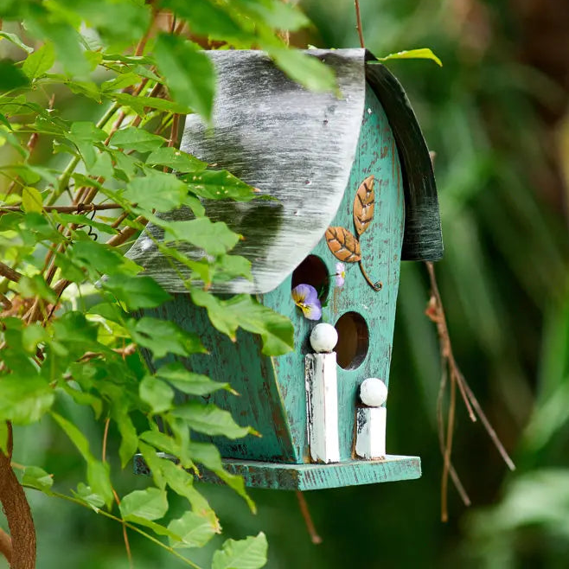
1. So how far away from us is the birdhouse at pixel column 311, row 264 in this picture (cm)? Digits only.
91.1
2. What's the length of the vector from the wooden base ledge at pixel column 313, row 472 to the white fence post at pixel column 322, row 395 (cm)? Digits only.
4.9
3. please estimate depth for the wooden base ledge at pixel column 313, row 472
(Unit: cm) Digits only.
83.4
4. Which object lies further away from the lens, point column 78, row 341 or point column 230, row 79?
point column 230, row 79
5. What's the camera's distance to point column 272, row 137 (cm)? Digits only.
87.8
